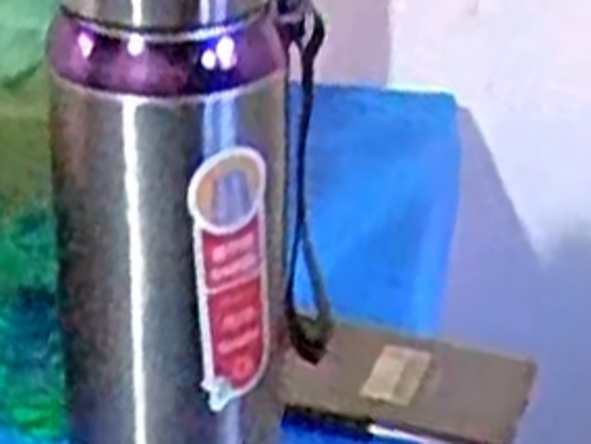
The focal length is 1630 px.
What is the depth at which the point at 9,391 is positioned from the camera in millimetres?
641

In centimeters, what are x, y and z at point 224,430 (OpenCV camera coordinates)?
(-2.5, 7.2, 56.5)

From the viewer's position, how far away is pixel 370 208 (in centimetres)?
102.5

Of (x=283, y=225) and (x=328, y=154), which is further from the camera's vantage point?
(x=328, y=154)

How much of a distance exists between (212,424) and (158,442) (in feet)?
0.068

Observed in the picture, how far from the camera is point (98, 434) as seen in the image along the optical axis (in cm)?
59.3

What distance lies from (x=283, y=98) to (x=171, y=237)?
60mm

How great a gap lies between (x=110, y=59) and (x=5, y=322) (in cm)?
16.1

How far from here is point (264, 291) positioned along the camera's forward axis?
0.551 metres

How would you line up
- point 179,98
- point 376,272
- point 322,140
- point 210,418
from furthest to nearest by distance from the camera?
point 376,272 → point 322,140 → point 210,418 → point 179,98

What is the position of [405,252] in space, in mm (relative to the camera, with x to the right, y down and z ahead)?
(72, 20, 1076)

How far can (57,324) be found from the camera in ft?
1.968

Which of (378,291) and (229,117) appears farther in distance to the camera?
(378,291)

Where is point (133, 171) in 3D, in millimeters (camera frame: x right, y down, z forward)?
(-52, -16, 519)

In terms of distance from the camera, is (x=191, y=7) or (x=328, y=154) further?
(x=328, y=154)

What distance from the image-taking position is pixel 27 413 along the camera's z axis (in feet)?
2.066

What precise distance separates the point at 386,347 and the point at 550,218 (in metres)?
0.581

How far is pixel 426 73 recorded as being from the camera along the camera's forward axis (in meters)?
1.116

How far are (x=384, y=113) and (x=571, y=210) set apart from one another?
0.940ft

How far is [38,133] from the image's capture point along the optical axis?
0.591 m

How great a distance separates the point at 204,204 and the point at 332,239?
1.771 feet

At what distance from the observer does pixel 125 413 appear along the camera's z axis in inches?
22.52

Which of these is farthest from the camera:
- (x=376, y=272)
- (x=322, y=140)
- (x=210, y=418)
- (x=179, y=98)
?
(x=376, y=272)
